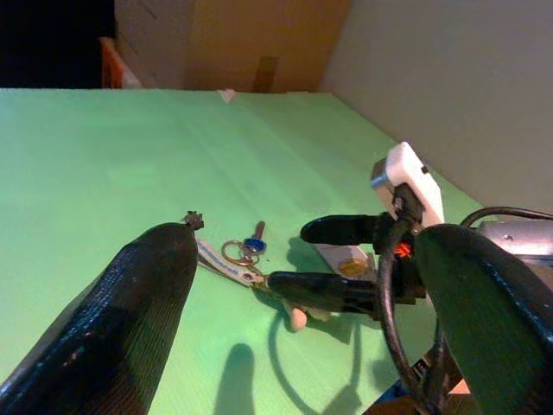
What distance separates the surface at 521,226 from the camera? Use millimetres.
220 mm
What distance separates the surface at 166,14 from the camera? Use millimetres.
575 mm
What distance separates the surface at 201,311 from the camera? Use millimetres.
246 mm
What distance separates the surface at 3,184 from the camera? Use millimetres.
288 mm
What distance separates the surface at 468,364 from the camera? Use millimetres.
74 mm
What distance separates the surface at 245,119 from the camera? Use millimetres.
500 mm
